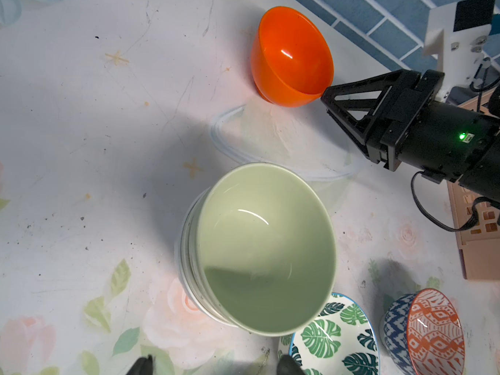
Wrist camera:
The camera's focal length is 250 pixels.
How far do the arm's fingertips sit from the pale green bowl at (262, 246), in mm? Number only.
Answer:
140
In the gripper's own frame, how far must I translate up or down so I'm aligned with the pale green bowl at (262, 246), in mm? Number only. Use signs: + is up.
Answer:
-35
